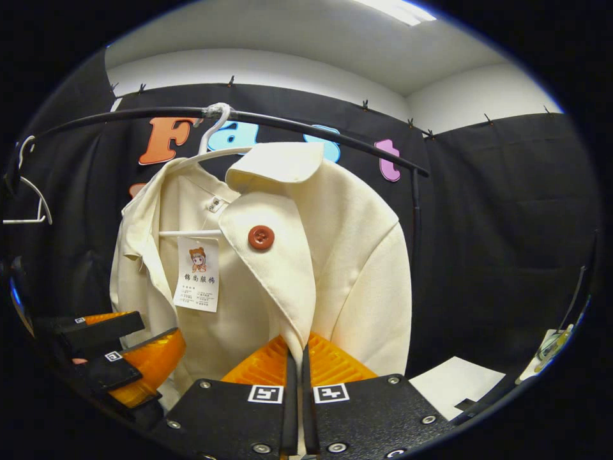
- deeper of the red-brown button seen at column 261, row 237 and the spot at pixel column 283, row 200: the spot at pixel column 283, row 200
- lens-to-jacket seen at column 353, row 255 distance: 6.2 inches
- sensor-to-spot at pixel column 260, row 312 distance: 7.5 inches
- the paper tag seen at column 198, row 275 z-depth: 8.1 inches
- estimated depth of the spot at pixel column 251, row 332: 7.3 inches
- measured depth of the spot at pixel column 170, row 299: 6.1 inches
